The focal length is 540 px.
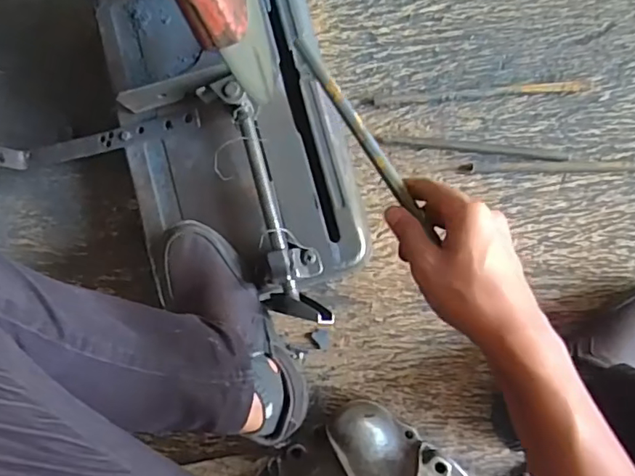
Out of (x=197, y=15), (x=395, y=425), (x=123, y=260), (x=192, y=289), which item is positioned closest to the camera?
(x=197, y=15)

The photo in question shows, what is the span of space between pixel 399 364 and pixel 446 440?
106mm

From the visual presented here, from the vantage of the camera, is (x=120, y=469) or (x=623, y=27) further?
(x=623, y=27)

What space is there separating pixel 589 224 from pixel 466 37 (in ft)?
0.91

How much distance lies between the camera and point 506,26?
2.199ft

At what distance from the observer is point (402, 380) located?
2.175 feet

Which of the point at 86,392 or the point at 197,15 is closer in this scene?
the point at 197,15

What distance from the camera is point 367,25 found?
695mm

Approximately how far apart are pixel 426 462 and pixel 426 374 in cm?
10.1

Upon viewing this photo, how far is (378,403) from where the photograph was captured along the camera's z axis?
0.67 metres

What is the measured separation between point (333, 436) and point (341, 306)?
0.15 meters

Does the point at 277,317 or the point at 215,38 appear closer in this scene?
the point at 215,38

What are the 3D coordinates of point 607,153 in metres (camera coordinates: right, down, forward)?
(0.346, -0.101, 0.641)

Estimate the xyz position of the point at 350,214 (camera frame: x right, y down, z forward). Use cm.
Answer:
(3.8, -2.7, 61.2)

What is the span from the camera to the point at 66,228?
731mm

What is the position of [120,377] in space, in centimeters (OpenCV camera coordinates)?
(-14.7, 10.5, 40.2)

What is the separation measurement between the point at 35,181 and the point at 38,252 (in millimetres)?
98

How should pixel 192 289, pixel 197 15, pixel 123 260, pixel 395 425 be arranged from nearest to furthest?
pixel 197 15, pixel 192 289, pixel 395 425, pixel 123 260

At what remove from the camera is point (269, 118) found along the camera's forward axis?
2.073 feet

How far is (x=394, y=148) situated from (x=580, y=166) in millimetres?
223

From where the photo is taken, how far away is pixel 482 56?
67.1cm

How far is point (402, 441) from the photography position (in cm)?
63.1

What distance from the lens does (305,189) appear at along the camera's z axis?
0.62m
